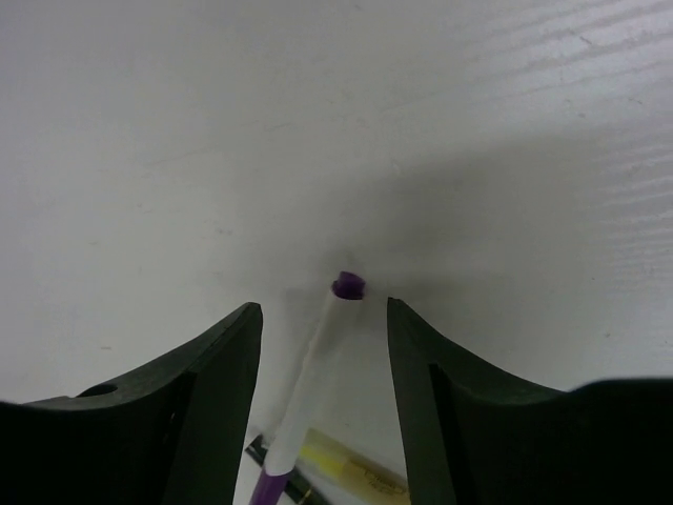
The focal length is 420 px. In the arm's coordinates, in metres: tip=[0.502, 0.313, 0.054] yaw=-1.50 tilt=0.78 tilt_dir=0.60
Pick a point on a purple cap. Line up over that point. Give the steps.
Purple cap: at (349, 286)
Going straight down, the gripper lands at: (340, 298)
Error right in the picture ~ 0.003 m
Error up in the picture ~ 0.005 m
Picture right, in the arm's axes = (cos(yaw), sin(yaw)) = (cos(-1.50), sin(-1.50)) = (0.071, -0.997)
Picture up, in the arm's axes = (-sin(yaw), cos(yaw)) = (0.997, 0.071)
Move = error right * picture right + error up * picture up = 0.003 * (0.071, -0.997) + 0.005 * (0.997, 0.071) = (0.005, -0.003) m
Goal = tip + move = (0.502, 0.313) + (0.005, -0.003) = (0.507, 0.310) m
Length of the move = sqrt(0.005**2 + (-0.003)**2) = 0.006 m
Lined up before the move (within 0.02 m)? 0.006 < 0.02, so yes
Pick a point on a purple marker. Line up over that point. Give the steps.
Purple marker: at (340, 309)
Going straight down, the gripper lands at: (340, 298)
Error right in the picture ~ -0.001 m
Error up in the picture ~ -0.006 m
Picture right, in the arm's axes = (cos(yaw), sin(yaw)) = (cos(-1.50), sin(-1.50)) = (0.071, -0.997)
Picture up, in the arm's axes = (-sin(yaw), cos(yaw)) = (0.997, 0.071)
Move = error right * picture right + error up * picture up = -0.001 * (0.071, -0.997) + (-0.006) * (0.997, 0.071) = (-0.006, 0.001) m
Goal = tip + move = (0.502, 0.313) + (-0.006, 0.001) = (0.496, 0.314) m
Length of the move = sqrt((-0.006)**2 + 0.001**2) = 0.006 m
Lined up before the move (within 0.02 m)? 0.006 < 0.02, so yes
